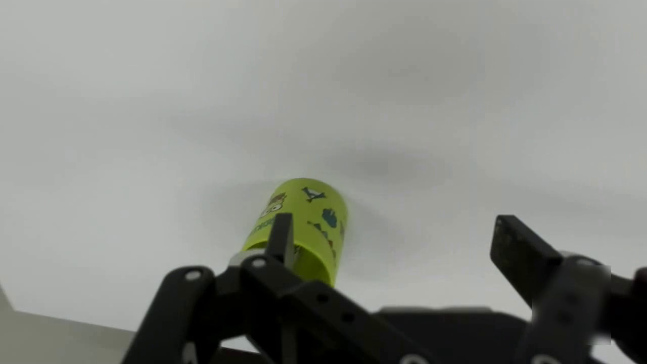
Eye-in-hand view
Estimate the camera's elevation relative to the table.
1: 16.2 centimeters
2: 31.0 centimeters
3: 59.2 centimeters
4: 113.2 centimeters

2

